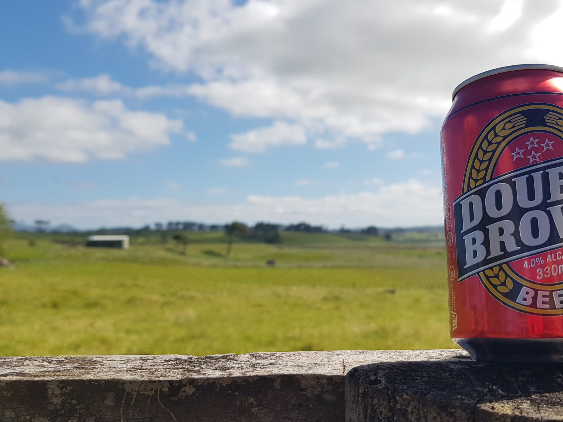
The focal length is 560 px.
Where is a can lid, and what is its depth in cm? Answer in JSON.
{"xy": [512, 69], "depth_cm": 24.0}
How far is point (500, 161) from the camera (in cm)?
21.9
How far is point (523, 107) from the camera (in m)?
0.225
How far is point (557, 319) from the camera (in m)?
0.212
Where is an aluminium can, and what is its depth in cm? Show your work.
Pixel: (526, 218)
Endpoints: (513, 67), (539, 360)
Span in pixels = sqrt((539 - 513)^2 + (360 - 67)^2) = 294 px
Physical span: about 11.4 cm
Depth = focal length * physical span / span in pixels = 560 * 11.4 / 294 = 21.7 cm
